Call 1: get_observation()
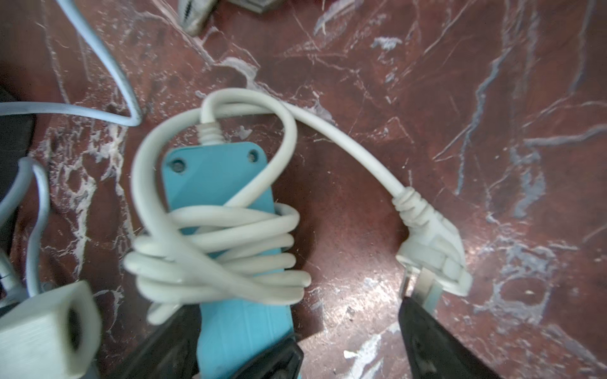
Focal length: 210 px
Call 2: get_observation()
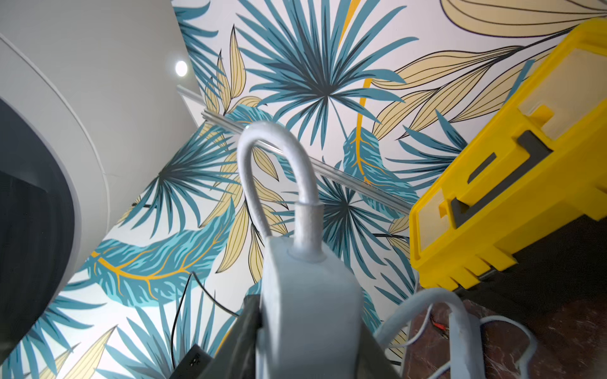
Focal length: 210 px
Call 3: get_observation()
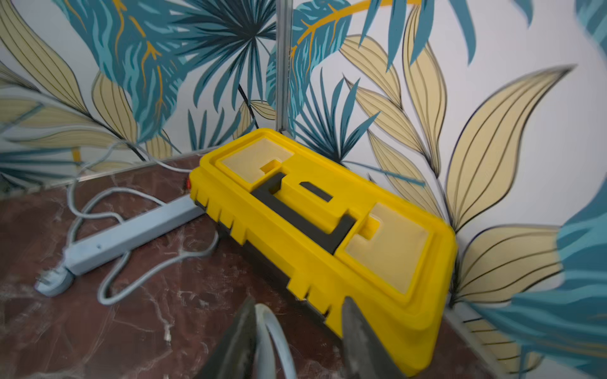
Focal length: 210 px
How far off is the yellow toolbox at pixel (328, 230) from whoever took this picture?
26.4 centimetres
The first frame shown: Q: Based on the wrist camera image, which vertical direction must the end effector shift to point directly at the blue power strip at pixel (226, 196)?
up
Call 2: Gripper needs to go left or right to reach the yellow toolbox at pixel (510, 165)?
right
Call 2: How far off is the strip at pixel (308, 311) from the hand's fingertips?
3.7 centimetres
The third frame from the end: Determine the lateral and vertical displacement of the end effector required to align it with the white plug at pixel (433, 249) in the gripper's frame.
6.8 centimetres right, then 1.3 centimetres up
